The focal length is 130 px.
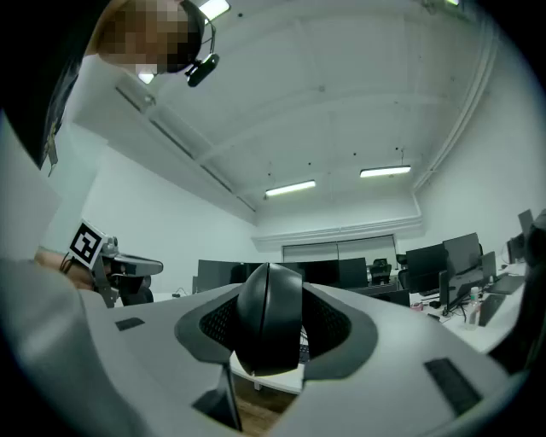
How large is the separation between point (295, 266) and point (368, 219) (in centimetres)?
371.1

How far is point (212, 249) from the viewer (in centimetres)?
277.9

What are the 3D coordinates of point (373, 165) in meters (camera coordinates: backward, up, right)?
(-2.790, 1.415, 2.590)

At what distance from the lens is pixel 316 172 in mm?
3167

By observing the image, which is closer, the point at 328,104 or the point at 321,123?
the point at 328,104

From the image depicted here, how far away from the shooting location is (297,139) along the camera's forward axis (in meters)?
2.438

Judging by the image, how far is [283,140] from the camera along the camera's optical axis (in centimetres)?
246.8

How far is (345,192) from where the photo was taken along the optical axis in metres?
3.807

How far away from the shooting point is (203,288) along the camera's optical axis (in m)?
1.144

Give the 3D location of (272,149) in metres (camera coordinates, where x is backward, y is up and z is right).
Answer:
(-2.703, 1.552, -0.066)

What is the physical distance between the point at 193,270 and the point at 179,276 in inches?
12.30

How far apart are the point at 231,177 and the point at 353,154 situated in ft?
10.818

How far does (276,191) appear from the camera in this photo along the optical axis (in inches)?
122.50

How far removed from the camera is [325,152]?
2.688m

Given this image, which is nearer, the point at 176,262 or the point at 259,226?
the point at 176,262

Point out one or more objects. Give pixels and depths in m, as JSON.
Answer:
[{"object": "black mouse", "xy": [270, 329], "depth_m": 0.075}]

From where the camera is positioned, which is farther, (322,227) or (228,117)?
(322,227)

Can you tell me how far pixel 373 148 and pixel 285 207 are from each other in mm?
3180
